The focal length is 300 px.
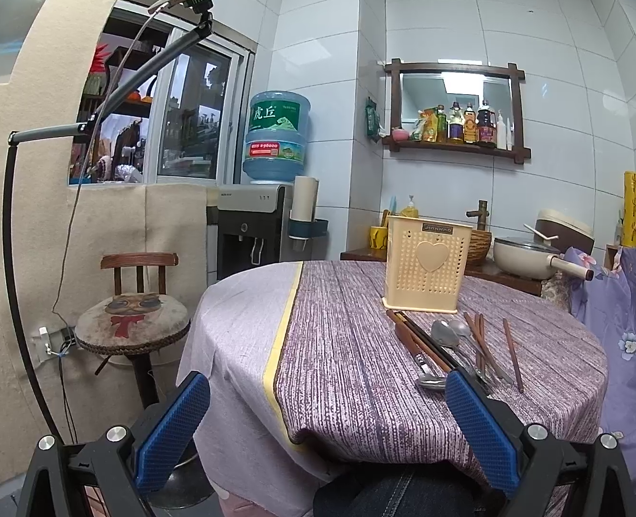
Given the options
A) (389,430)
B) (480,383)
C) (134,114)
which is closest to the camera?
(389,430)

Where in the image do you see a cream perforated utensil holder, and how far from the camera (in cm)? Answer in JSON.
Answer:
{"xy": [425, 269], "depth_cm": 44.9}

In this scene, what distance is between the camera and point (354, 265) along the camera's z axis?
2.788 ft

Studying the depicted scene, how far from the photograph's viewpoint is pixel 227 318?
0.38m

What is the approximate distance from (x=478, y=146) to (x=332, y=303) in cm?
115.2

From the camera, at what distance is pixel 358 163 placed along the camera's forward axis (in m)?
1.21

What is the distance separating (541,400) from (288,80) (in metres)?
1.51

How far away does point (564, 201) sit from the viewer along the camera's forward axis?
3.385ft

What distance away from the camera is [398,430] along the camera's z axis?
0.609 feet

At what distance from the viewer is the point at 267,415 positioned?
0.23 meters

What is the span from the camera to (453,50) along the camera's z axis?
118.7cm

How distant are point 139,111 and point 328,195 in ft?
2.98

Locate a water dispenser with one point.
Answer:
[274, 177]

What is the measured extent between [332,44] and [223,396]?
1451 millimetres

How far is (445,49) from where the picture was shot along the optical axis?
1.20 meters

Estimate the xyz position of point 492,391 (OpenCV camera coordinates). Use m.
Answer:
(0.168, 0.124, 0.223)

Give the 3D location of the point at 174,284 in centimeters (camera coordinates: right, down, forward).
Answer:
(-54.8, 9.0, 102.5)

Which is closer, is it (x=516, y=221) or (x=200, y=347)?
(x=200, y=347)

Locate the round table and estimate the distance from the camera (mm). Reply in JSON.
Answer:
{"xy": [355, 349], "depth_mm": 313}

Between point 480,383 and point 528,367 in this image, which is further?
point 528,367

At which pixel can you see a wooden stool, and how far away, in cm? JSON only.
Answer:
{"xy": [132, 321], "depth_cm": 56.6}
